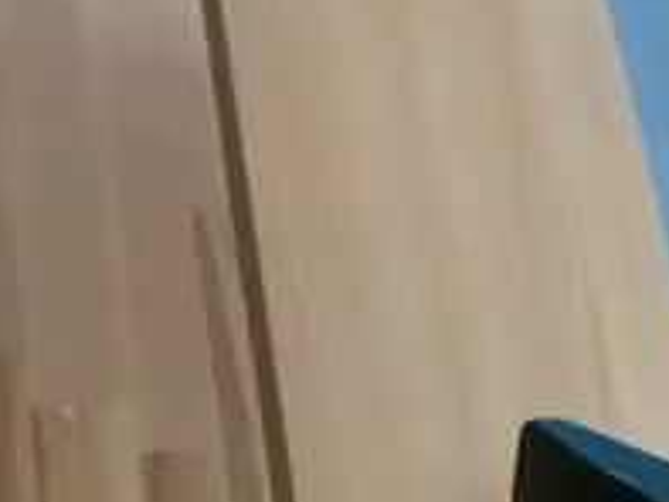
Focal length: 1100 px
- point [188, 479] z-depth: 47.1 centimetres.
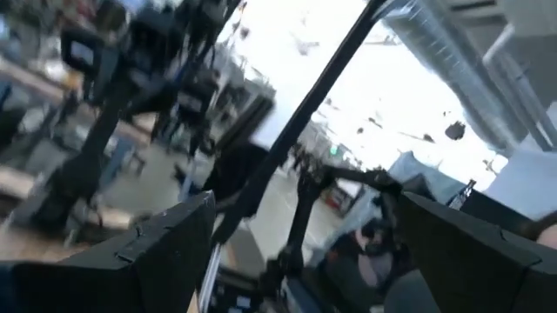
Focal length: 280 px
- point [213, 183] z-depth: 228.7 centimetres.
